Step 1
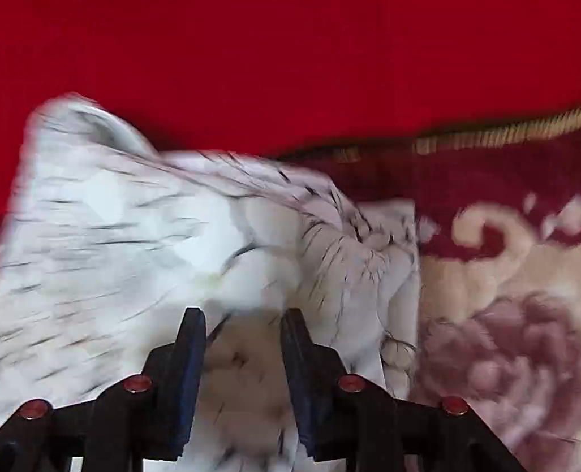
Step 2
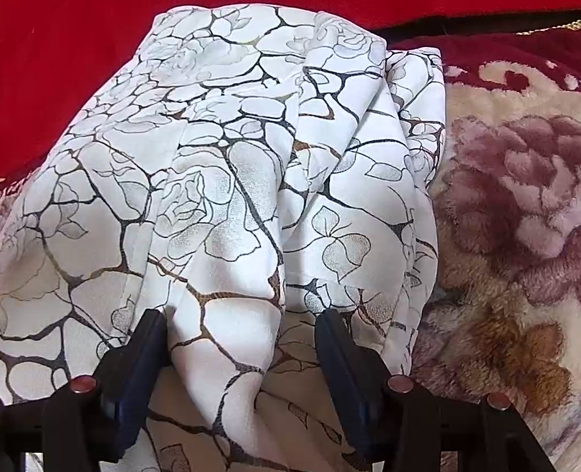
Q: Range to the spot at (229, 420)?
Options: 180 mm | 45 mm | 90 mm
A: 90 mm
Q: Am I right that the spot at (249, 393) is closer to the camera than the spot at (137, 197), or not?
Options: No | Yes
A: Yes
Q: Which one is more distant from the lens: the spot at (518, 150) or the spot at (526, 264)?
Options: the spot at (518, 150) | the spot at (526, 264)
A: the spot at (518, 150)
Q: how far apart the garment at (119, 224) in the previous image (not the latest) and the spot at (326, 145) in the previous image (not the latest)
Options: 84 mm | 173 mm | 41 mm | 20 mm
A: 173 mm
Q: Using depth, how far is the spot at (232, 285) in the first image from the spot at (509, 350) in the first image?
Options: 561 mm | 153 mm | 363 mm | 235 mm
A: 153 mm
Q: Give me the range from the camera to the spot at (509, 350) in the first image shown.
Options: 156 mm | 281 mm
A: 156 mm
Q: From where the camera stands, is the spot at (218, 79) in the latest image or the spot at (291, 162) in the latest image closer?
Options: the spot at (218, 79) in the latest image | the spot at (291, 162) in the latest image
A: the spot at (291, 162) in the latest image
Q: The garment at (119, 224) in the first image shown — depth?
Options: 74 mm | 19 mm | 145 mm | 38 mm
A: 145 mm
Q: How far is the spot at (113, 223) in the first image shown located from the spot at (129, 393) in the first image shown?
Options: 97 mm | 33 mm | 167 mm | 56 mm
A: 97 mm
